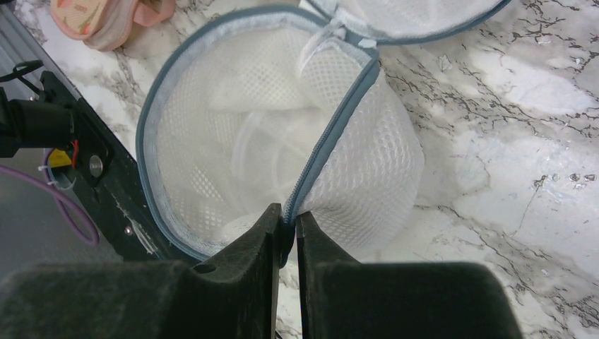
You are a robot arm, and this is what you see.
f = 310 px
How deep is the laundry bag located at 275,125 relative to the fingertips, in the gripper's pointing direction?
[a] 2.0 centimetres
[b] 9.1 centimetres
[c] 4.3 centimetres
[b]

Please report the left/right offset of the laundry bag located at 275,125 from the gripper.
left: 1.1 centimetres

